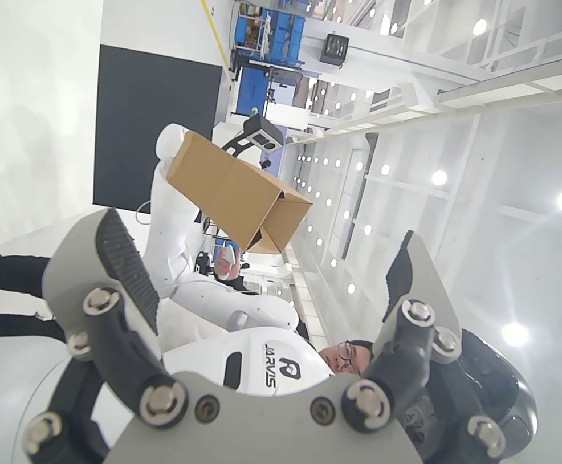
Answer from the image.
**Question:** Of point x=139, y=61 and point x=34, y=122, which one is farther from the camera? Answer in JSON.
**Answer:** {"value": "point x=139, y=61"}

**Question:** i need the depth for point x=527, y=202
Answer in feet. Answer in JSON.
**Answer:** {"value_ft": 12.7}

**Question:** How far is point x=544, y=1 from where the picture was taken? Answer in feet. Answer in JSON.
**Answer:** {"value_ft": 11.3}

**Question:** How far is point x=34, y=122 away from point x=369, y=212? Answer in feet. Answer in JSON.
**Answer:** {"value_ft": 23.0}

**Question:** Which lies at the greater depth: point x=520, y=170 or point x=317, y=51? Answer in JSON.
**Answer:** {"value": "point x=317, y=51"}

